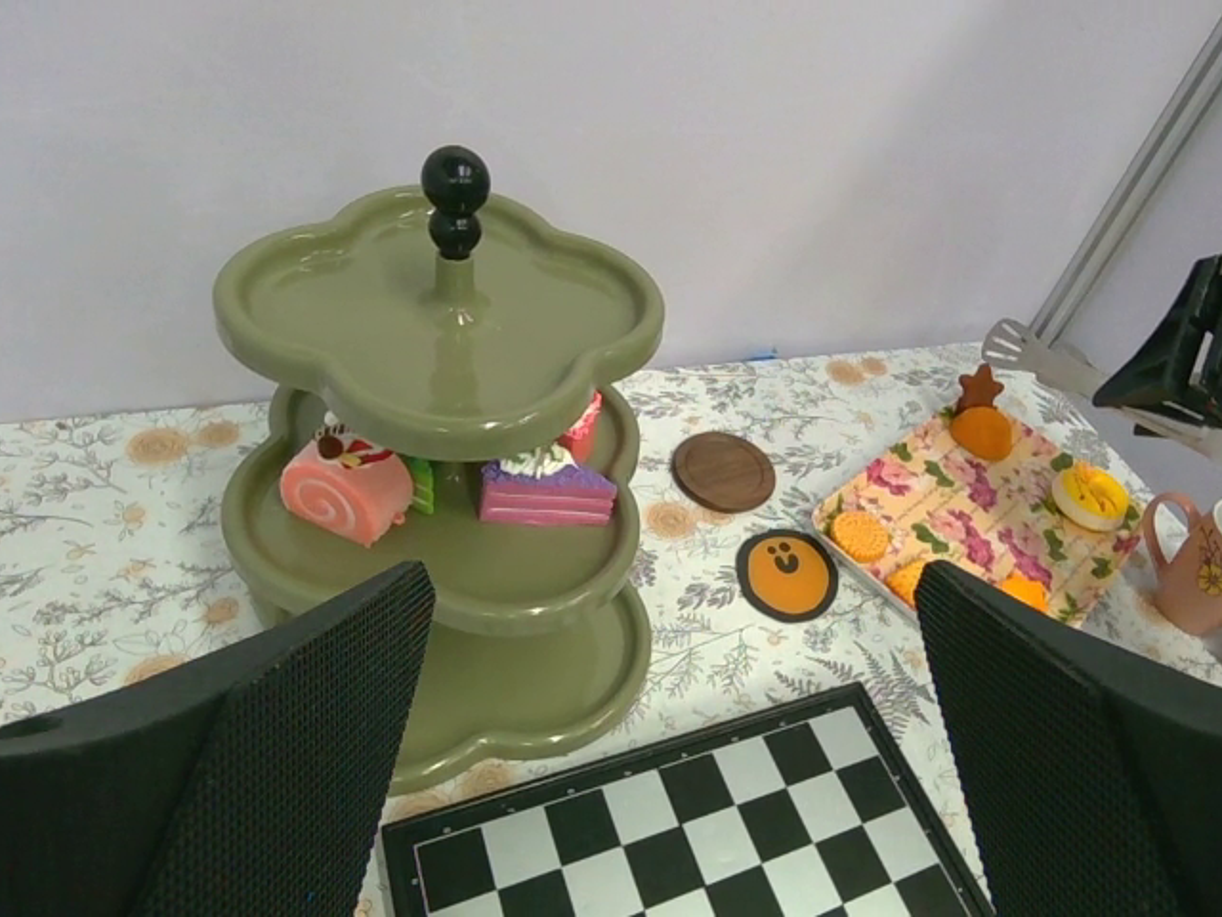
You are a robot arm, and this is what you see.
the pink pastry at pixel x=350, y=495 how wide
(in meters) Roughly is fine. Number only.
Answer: 0.06
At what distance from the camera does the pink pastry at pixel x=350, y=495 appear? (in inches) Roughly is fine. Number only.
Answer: 16
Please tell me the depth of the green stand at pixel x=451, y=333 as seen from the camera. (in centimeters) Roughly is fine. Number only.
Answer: 38
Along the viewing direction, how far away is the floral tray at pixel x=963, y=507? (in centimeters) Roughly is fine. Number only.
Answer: 73
